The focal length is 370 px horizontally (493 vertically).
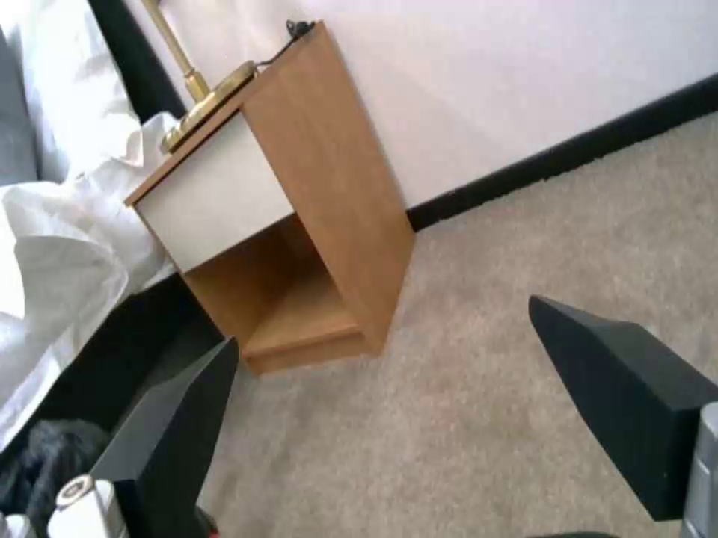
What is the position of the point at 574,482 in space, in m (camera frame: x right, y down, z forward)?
(0.234, 0.179, 0.394)

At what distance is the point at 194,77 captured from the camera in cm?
72.7

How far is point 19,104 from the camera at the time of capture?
2.726 feet

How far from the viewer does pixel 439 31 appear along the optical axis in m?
0.707

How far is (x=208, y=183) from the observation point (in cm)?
64.7

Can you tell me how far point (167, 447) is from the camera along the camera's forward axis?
0.286 ft

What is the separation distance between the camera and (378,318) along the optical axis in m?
0.734

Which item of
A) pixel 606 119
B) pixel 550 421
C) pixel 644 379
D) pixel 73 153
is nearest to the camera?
pixel 644 379

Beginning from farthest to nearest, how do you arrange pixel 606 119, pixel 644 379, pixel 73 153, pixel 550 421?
pixel 73 153
pixel 606 119
pixel 550 421
pixel 644 379

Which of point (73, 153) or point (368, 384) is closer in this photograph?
point (368, 384)

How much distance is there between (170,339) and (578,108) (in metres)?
0.959

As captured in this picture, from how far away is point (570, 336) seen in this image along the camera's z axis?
10.8 centimetres

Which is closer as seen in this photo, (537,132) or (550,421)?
(550,421)

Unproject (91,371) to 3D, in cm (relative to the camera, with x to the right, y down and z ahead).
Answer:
(-52.9, 16.2, 72.2)

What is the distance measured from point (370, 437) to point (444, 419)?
12.8 centimetres

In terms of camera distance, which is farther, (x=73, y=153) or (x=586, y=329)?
(x=73, y=153)

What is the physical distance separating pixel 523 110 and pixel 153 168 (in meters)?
0.841

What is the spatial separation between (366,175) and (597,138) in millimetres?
446

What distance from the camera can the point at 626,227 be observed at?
1.846 feet

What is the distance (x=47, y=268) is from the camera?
588 mm

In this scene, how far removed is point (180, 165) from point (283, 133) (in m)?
0.195

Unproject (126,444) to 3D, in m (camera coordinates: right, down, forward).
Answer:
(-0.054, 0.032, 0.084)

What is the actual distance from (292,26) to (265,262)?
0.458m
